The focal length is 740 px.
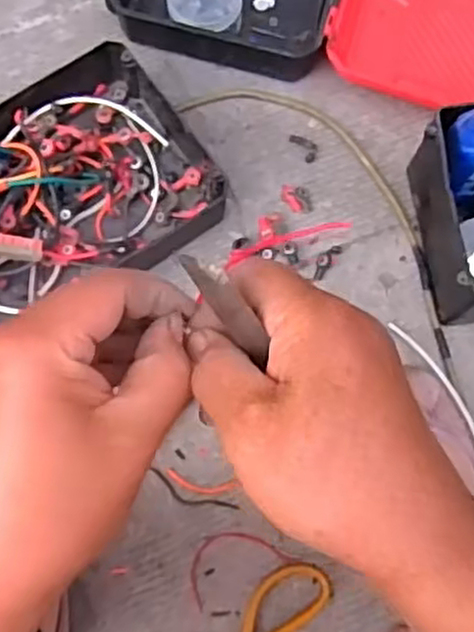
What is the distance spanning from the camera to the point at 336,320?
25.7cm

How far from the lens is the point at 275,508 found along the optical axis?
242 mm

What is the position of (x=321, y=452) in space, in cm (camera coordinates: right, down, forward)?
(2.6, 4.3, 23.5)

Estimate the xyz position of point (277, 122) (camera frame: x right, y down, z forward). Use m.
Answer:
(0.046, -0.220, 0.833)

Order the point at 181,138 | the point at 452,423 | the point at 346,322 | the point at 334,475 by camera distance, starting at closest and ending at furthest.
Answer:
the point at 334,475, the point at 346,322, the point at 452,423, the point at 181,138

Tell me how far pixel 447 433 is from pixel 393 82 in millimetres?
384

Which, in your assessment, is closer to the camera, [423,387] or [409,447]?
[409,447]

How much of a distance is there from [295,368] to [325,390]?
0.01m

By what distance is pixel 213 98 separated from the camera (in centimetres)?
84.7

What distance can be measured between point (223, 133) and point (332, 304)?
0.61 meters

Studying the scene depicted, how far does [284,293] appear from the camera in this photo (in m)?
0.27

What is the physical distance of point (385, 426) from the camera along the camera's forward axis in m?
0.24

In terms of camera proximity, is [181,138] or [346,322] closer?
[346,322]

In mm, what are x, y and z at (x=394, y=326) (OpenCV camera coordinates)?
(166, 10, 788)

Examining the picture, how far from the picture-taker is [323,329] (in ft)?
0.83

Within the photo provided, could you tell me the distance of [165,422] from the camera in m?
0.27

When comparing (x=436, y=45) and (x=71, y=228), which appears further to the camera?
(x=436, y=45)

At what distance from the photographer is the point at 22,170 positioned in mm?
744

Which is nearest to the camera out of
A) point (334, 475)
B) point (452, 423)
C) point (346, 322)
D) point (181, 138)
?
point (334, 475)

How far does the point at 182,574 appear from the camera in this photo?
72.0 cm

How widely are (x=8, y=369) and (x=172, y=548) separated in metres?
0.52

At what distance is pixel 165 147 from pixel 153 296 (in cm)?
55.8

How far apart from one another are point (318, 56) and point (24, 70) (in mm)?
337
